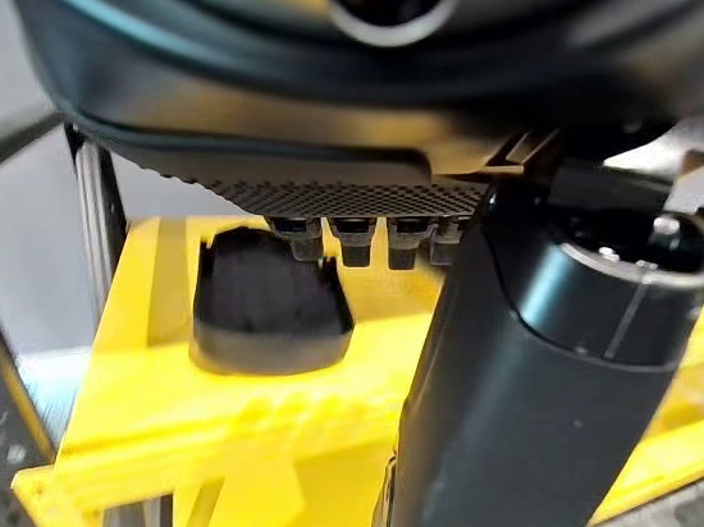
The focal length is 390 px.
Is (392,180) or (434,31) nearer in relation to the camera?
(434,31)

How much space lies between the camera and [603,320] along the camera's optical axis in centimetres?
5.8

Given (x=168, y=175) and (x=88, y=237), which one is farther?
(x=88, y=237)

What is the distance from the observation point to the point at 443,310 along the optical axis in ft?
0.271

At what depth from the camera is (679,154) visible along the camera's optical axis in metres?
0.058

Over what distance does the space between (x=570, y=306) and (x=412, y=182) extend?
0.111ft

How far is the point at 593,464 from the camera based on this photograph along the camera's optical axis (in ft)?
0.218

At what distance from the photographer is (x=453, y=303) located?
79 millimetres

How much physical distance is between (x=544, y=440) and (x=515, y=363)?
1.7 cm

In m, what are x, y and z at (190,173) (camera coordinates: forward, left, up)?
(0.071, 0.028, 0.015)

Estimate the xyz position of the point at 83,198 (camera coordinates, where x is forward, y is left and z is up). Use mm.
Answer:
(690, 442, 104)

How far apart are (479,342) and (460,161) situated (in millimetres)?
32

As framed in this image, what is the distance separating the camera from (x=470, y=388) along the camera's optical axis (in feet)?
0.228

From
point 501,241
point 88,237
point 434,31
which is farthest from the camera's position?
point 88,237

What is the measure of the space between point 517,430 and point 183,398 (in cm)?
27.9

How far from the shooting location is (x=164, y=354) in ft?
1.069

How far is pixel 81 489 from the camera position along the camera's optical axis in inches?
9.85

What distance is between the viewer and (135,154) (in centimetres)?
6.6

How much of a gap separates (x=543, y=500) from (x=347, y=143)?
0.077 metres

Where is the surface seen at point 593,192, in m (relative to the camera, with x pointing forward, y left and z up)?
(0.060, -0.039, 0.011)

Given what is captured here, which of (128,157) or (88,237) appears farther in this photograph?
(88,237)

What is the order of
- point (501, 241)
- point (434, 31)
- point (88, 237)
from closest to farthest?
point (434, 31), point (501, 241), point (88, 237)

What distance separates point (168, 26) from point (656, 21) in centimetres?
5.9
